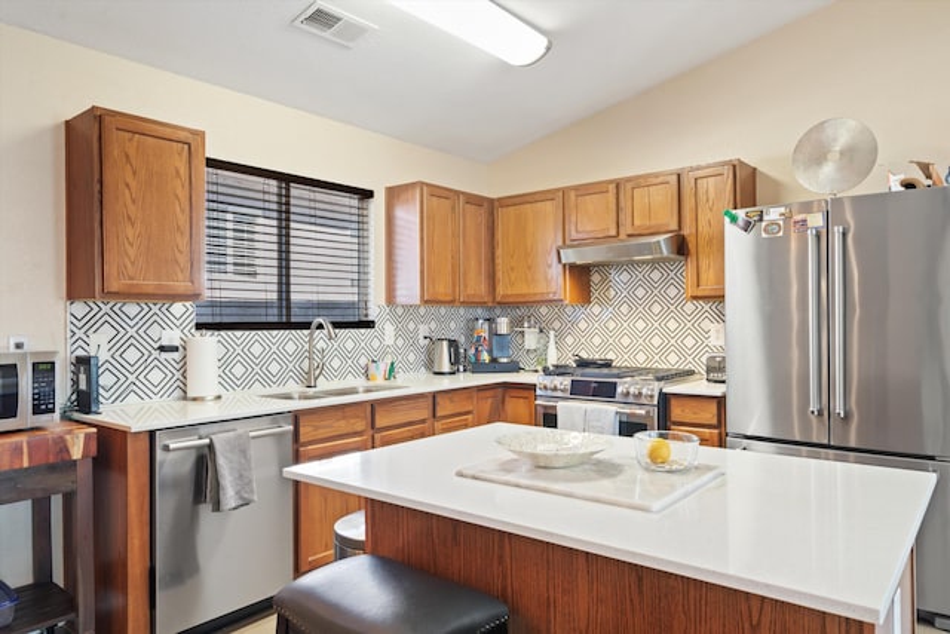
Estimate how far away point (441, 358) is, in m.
4.58
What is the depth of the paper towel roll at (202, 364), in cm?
311.9
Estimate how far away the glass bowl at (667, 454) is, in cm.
165.8
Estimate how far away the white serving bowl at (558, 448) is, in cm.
172.7
